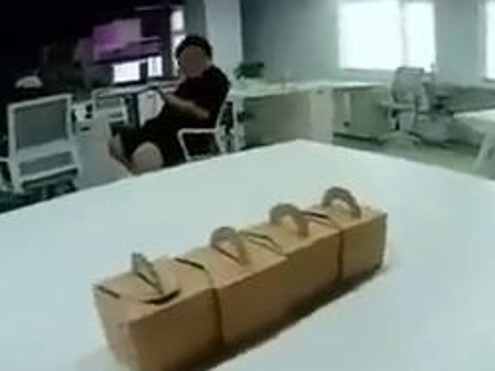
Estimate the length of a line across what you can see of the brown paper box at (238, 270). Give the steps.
Real size ~ 13.2 cm
Edges: (217, 230), (271, 331)
Size in pixels = sqrt((271 - 217)**2 + (331 - 230)**2) = 115 px
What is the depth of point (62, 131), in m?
2.450
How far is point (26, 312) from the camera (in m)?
0.521
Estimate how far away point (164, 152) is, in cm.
257.8
